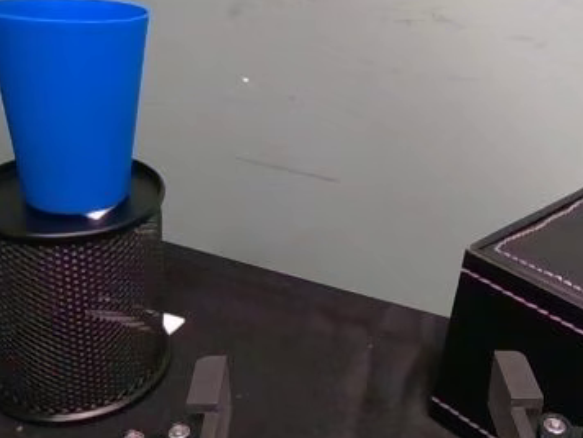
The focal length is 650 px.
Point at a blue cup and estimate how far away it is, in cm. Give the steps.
Location: (69, 54)
Opposite edges: (4, 105), (138, 105)
Size in pixels = 138 - 4 = 134 px
Real size ≈ 5.1 cm
Depth = focal length × real size / size in pixels = 650 × 5.1 / 134 = 24.7 cm
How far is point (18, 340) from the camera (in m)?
0.27
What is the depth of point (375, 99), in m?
0.63
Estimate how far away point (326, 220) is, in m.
0.69
